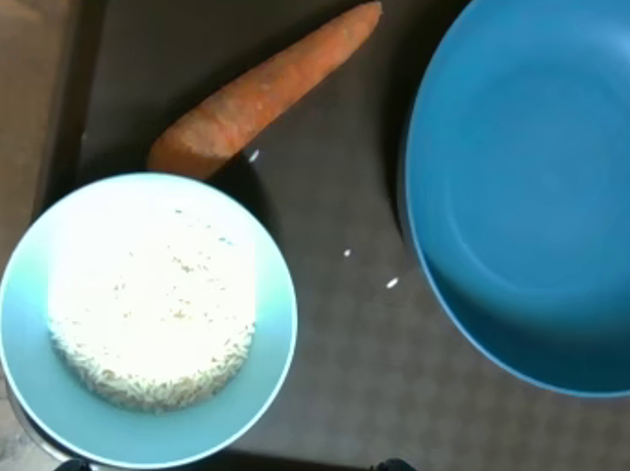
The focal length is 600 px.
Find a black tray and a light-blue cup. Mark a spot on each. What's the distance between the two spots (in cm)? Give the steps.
Black tray: pixel (534, 453), depth ≈ 32.2 cm
Light-blue cup: pixel (128, 438), depth ≈ 25.9 cm
Difference in the image plane ≈ 21.0 cm
Depth difference = 32.2 − 25.9 = 6.3 cm
Straight-line distance = √(difference in the image plane² + depth difference²) = √(21.0² + 6.3²) = 21.9 cm
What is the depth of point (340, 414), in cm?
30.4
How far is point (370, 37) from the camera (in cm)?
29.0
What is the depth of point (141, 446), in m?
0.256
